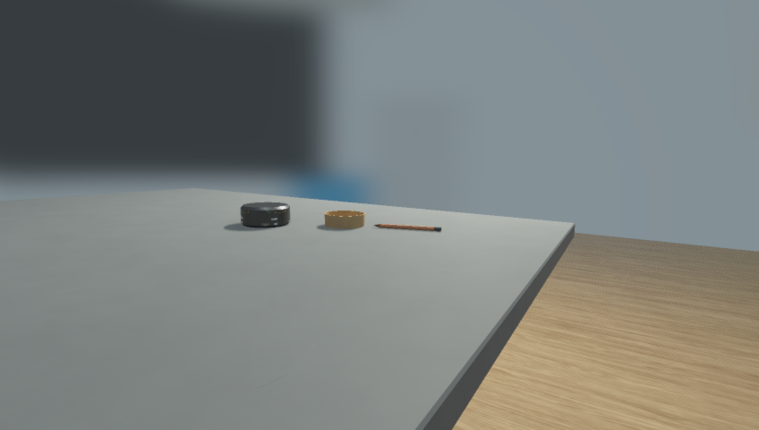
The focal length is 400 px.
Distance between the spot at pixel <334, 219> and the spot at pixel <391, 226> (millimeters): 99 millimetres
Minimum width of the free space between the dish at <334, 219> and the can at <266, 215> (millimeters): 62 millimetres
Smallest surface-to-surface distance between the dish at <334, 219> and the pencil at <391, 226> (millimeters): 17 millimetres
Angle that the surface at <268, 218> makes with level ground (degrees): 90°
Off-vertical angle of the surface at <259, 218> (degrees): 0°
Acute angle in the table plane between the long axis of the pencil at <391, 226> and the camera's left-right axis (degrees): 14°
